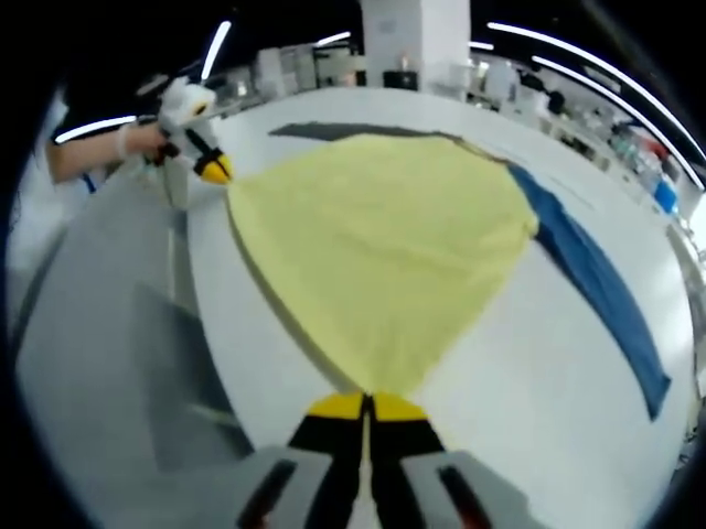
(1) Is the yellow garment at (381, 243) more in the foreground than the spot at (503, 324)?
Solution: no
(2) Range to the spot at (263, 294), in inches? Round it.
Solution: Looks like 7 in.
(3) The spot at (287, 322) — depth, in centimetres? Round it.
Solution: Around 16 cm.
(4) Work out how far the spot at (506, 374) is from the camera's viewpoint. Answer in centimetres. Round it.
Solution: 13 cm.
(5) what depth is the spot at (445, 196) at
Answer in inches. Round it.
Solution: It's 10 in away.
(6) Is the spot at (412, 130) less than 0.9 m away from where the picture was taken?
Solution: yes
